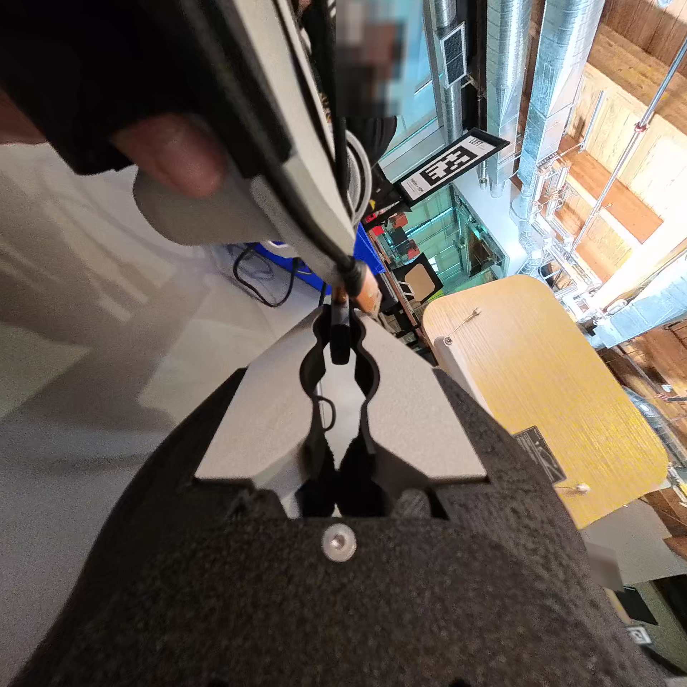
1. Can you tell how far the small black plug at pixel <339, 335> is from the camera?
Close to 11.8 cm.
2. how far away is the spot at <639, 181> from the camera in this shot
323.7 cm from the camera.
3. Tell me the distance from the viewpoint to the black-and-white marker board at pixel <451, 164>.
About 93.2 cm.
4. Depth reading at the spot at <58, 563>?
Roughly 8.7 cm from the viewpoint.
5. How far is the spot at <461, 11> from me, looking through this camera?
The depth is 406.2 cm.
